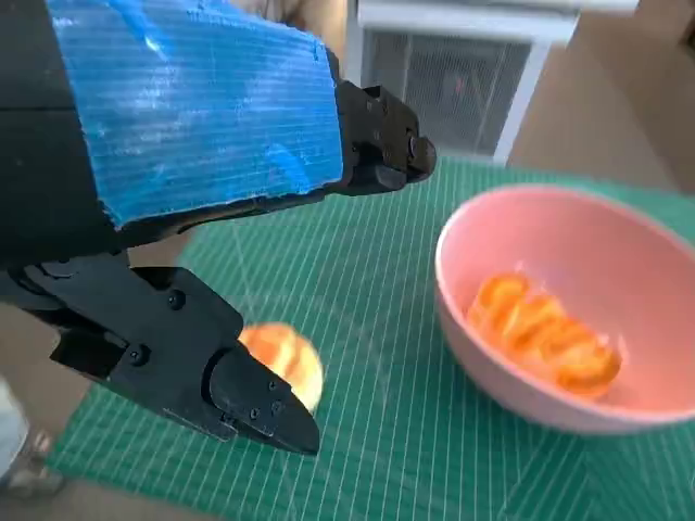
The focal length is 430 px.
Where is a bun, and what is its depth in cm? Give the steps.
Pixel: (285, 363)
Edges: (257, 324), (322, 389)
Span in the image = sqrt((322 - 257)**2 + (389 - 324)**2) = 92 px
Real span ~ 6.5 cm
Distance = focal length * real span / span in the image = 430 * 6.5 / 92 = 30.4 cm
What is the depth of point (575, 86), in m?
2.245
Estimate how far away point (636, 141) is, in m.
1.913
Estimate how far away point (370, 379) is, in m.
0.326
